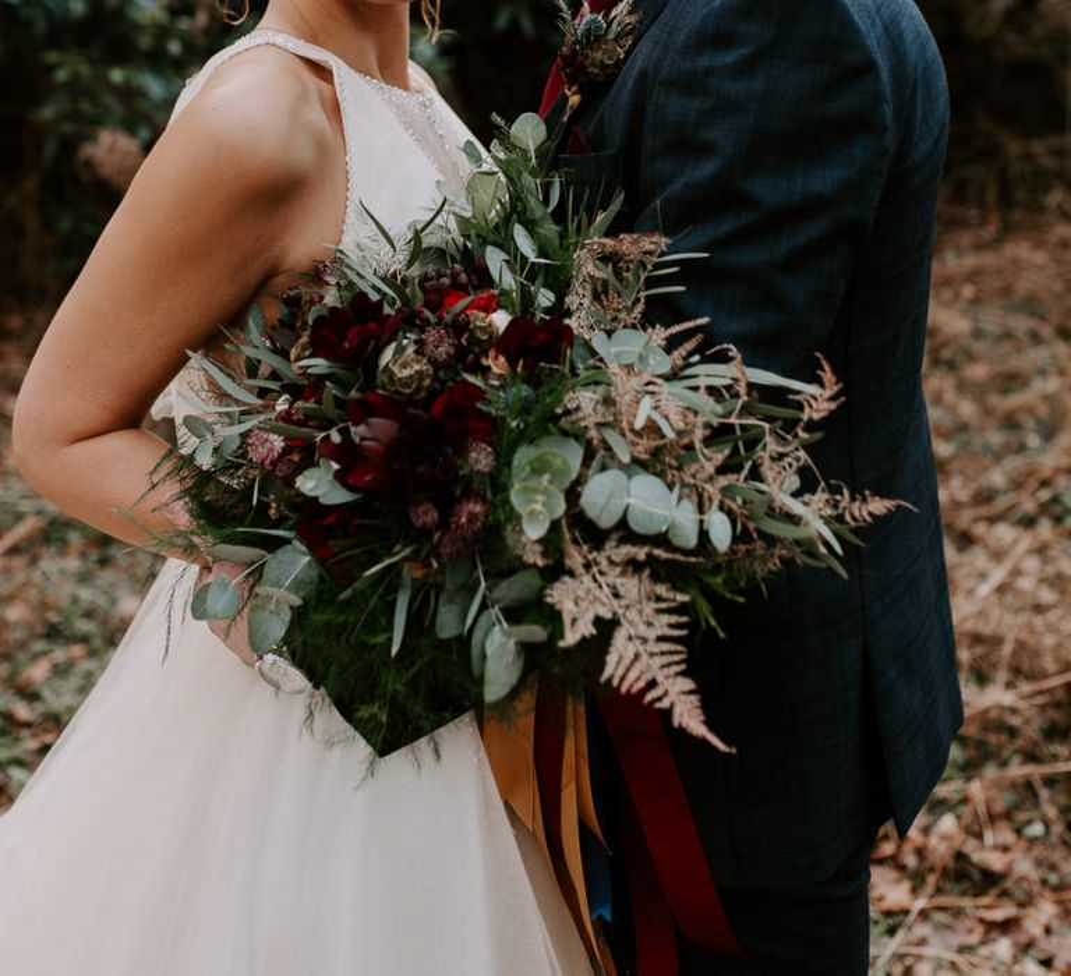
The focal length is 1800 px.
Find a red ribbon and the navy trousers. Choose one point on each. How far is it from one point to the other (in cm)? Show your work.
Red ribbon: at (663, 842), depth ≈ 133.7 cm
Navy trousers: at (762, 911), depth ≈ 139.8 cm
Difference across the image ≈ 10.4 cm
Depth difference = 139.8 − 133.7 = 6.1 cm
Total distance = √(difference across the image² + depth difference²) = √(10.4² + 6.1²) = 12.1 cm
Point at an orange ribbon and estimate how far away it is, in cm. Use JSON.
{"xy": [566, 807], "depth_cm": 132.0}
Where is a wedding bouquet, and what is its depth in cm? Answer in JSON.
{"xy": [495, 462], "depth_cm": 114.3}
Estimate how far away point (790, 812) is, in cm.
135.9
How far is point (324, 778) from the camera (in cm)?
131.6
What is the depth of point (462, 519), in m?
1.13
